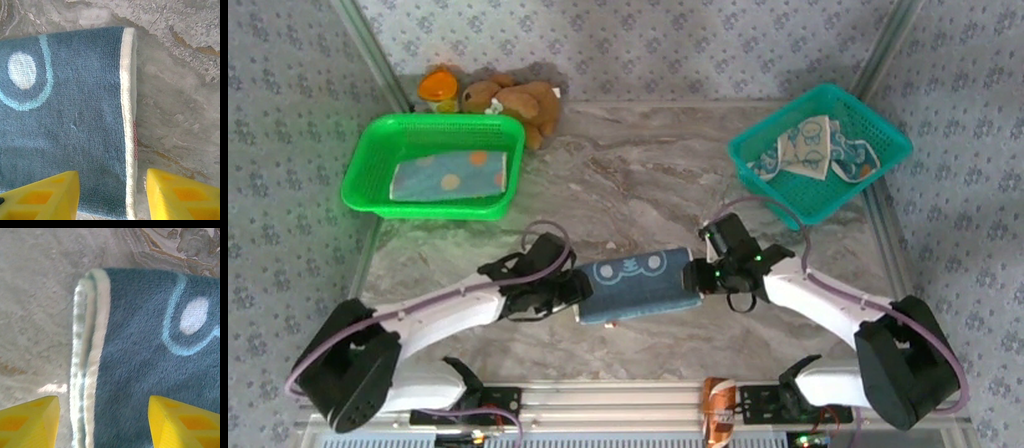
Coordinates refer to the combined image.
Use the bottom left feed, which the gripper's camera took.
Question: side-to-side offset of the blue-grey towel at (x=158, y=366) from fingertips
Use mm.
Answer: 38 to the right

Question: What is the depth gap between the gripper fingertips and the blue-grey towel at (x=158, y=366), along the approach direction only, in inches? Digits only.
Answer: 1.4

